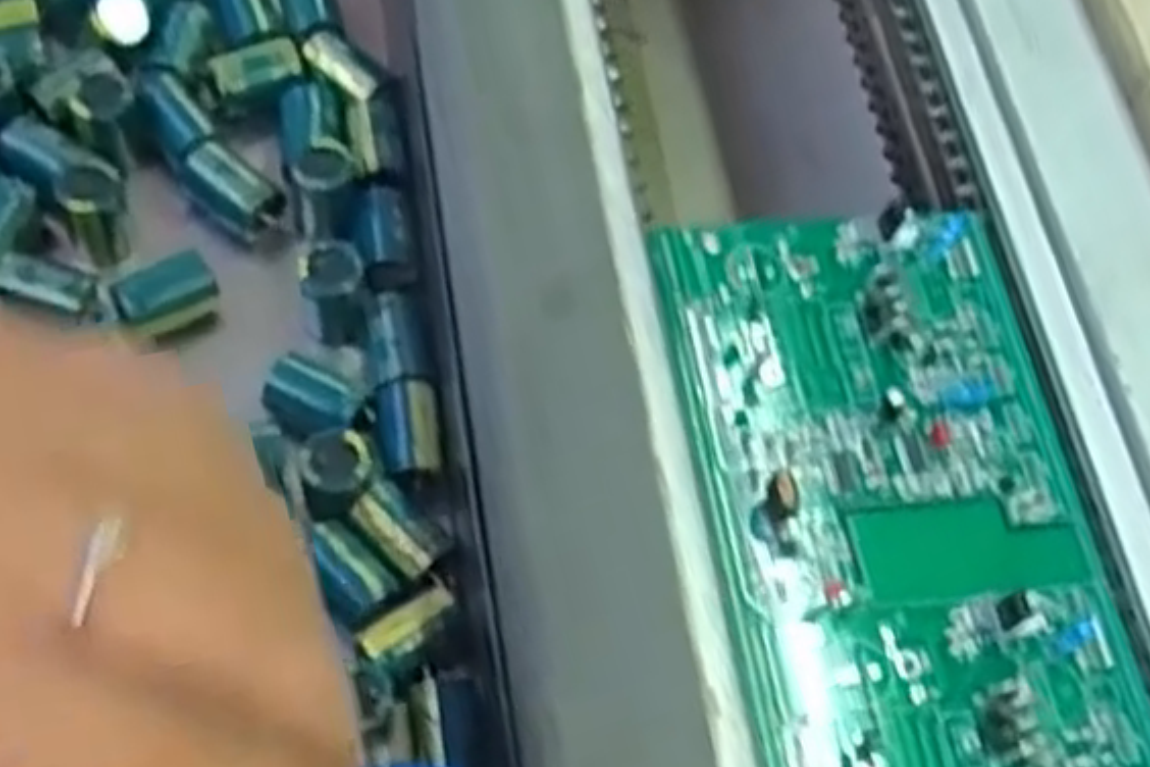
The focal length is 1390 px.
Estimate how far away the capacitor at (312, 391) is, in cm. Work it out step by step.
Edges: (262, 396), (364, 396)
Actual span ≈ 2.8 cm
Apparent span = 364 − 262 = 102 px
Depth = focal length × actual span ÷ apparent span = 1390 × 2.8 ÷ 102 = 38.2 cm
